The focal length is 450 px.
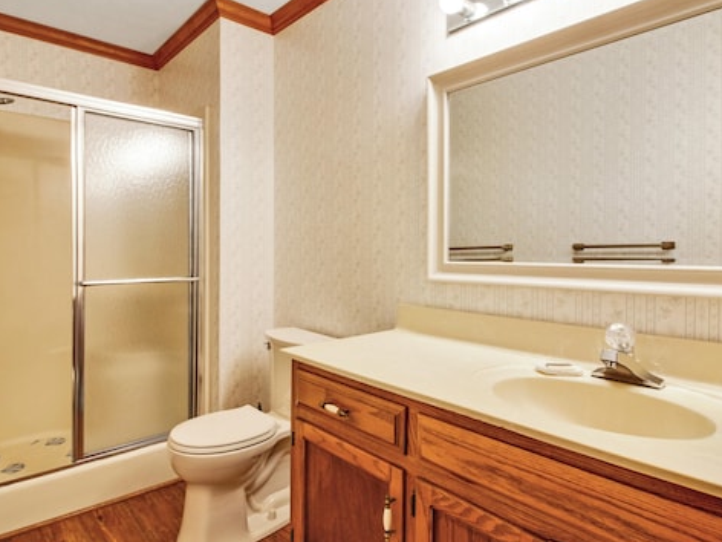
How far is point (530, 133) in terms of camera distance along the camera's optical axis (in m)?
1.43

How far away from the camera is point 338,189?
206 centimetres

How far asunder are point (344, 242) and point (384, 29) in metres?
0.91

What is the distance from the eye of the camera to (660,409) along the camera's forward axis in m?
1.00

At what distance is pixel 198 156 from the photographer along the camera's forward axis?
240 cm

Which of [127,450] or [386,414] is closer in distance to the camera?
[386,414]

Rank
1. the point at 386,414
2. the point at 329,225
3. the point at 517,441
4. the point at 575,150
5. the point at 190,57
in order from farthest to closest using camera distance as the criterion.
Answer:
the point at 190,57
the point at 329,225
the point at 575,150
the point at 386,414
the point at 517,441

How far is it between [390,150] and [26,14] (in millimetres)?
2217

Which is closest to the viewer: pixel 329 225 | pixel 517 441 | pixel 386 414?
pixel 517 441

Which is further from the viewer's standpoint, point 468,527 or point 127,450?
point 127,450

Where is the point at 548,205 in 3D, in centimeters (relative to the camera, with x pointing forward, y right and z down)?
(138, 58, -20)

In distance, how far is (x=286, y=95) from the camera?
7.79 ft

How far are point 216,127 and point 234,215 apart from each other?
46cm

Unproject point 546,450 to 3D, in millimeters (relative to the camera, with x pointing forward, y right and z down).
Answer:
(818, 333, 321)

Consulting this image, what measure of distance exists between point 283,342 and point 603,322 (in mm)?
1326

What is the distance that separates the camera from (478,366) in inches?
49.1

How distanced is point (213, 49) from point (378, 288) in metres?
1.57

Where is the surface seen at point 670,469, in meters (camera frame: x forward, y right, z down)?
(0.66, 0.45, 0.29)

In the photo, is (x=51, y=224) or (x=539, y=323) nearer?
(x=539, y=323)

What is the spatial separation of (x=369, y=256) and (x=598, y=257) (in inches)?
36.3

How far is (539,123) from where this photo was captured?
4.60 feet

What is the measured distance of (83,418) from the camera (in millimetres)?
2136

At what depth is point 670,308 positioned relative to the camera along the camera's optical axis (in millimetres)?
1136
